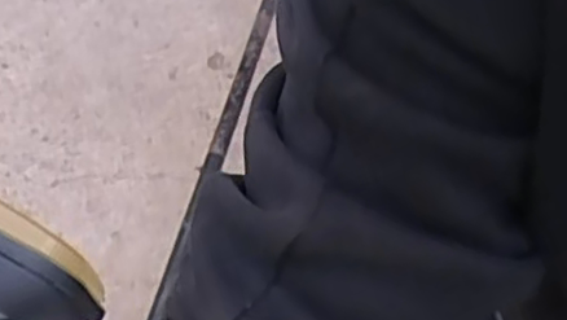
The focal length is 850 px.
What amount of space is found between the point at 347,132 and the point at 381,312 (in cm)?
5.9

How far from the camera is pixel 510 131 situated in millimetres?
245

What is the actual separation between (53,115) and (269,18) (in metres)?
0.43

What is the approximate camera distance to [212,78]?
5.161 ft

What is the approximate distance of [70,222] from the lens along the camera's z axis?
1418 mm

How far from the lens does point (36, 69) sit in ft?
5.29

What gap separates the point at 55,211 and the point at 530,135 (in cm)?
127.4

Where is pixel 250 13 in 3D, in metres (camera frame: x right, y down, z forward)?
(-0.064, -0.286, 1.648)

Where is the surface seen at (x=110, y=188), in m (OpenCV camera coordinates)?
(-0.295, 0.049, 1.442)

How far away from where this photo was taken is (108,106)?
5.062ft

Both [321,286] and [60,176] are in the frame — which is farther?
[60,176]

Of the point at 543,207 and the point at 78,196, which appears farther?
the point at 78,196

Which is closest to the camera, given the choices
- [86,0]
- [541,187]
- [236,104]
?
[541,187]

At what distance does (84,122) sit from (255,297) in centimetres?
130.7

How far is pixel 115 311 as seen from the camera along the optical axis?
1.37 metres

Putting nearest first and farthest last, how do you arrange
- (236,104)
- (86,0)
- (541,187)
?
1. (541,187)
2. (236,104)
3. (86,0)

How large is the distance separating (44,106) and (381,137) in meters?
1.36

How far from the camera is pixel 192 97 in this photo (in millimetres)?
1538

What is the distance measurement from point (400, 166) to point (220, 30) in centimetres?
140.3

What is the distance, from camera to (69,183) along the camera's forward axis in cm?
148.7

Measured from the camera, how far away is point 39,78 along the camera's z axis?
5.244 feet

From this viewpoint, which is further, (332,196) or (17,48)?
(17,48)

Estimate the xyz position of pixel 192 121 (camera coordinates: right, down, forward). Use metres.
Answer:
(-0.163, -0.069, 1.512)
